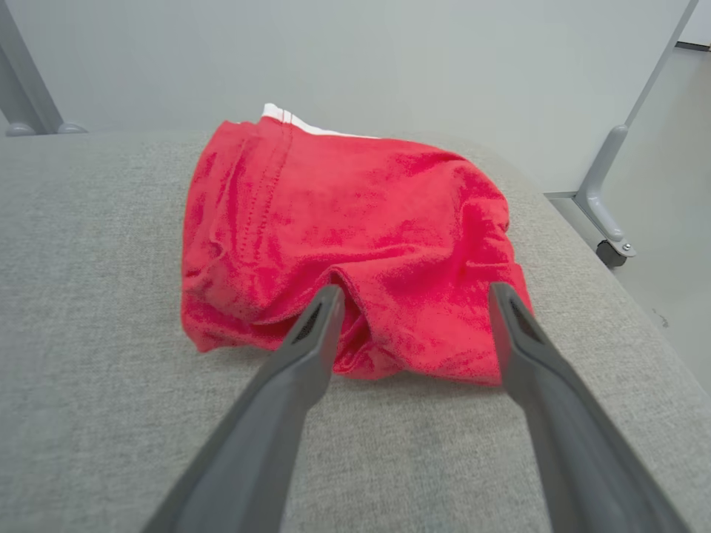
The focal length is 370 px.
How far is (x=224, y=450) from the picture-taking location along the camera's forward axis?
0.07m

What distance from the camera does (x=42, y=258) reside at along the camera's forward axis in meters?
0.20

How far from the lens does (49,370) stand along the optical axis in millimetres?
157

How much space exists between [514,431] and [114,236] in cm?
22.3

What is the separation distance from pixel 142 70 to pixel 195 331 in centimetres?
50.7

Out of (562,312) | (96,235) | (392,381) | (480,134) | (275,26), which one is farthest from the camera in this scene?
(480,134)

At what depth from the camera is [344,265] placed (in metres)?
0.14

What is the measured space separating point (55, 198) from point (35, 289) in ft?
0.26

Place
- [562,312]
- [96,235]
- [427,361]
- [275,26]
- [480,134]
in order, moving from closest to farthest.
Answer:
[427,361] → [562,312] → [96,235] → [275,26] → [480,134]

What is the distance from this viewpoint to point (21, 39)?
0.47 metres

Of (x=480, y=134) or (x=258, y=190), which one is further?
(x=480, y=134)

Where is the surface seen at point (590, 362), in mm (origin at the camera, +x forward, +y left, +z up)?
(165, -114, -47)

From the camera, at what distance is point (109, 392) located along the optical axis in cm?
15.1

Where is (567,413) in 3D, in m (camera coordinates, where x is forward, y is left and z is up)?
(0.064, -0.040, -0.028)

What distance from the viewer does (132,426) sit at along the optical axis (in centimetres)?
14.3

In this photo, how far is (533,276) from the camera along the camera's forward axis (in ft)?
0.67

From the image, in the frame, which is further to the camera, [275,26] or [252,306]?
[275,26]

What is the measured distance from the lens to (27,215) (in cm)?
22.4

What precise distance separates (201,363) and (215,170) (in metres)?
0.08

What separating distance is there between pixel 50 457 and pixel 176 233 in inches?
4.57

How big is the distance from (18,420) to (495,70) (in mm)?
656

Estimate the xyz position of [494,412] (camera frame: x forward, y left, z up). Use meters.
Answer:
(0.148, -0.059, -0.062)

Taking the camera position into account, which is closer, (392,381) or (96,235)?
(392,381)
